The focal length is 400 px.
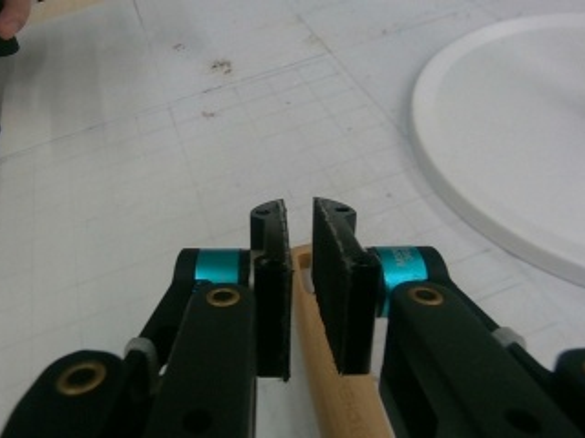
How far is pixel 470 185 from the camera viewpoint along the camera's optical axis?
200mm

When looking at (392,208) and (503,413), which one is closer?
(503,413)

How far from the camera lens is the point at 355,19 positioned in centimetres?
32.4

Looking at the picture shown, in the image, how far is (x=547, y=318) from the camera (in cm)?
17.0

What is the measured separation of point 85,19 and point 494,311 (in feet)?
1.349

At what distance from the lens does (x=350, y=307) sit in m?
0.077

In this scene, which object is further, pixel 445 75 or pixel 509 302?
pixel 445 75

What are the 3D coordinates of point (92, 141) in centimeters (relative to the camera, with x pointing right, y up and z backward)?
(-13.4, 5.2, -25.5)

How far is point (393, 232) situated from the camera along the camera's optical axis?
0.199m

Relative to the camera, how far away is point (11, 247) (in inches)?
8.15

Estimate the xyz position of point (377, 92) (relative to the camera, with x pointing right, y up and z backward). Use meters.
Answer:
(0.055, 0.083, -0.266)

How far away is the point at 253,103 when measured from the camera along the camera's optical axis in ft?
0.875

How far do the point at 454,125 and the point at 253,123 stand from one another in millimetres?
118

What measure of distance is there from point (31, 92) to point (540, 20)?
374mm

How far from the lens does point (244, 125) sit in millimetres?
254

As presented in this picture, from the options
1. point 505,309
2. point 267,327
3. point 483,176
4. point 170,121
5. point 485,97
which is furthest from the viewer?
point 170,121

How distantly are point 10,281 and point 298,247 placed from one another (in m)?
0.151

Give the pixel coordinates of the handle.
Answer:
(328,364)
